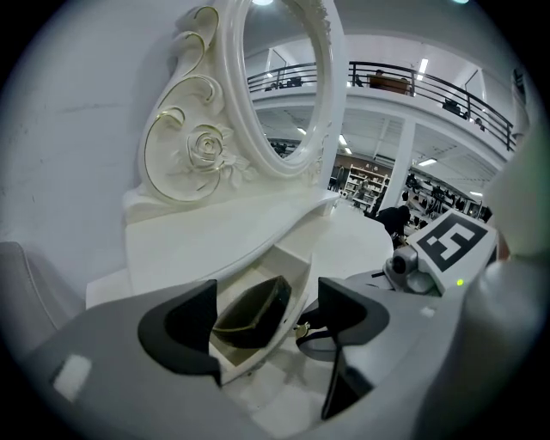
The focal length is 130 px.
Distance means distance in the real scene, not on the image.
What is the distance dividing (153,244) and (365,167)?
16.629ft

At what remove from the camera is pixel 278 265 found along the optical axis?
19.0cm

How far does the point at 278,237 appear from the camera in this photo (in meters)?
0.173

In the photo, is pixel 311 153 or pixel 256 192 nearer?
pixel 256 192

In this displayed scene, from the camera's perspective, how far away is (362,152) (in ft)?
11.468

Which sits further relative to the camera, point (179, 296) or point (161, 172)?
point (161, 172)

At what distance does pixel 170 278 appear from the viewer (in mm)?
81

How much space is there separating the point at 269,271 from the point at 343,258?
202 millimetres

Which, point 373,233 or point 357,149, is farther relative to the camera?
point 357,149

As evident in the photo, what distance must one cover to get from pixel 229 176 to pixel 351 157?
490.2cm

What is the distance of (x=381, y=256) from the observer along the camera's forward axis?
1.033ft

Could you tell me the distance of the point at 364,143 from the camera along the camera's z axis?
3.327 metres

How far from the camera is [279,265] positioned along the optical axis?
189mm

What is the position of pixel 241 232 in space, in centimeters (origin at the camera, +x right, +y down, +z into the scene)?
(-3.9, 1.9, 16.0)

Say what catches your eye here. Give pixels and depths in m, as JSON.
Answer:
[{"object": "carved rose", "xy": [206, 148], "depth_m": 0.153}]

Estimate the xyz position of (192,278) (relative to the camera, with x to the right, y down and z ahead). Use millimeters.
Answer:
(-63, 48, 87)

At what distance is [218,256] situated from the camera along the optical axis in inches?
4.53

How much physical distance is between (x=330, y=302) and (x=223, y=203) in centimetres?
22.8
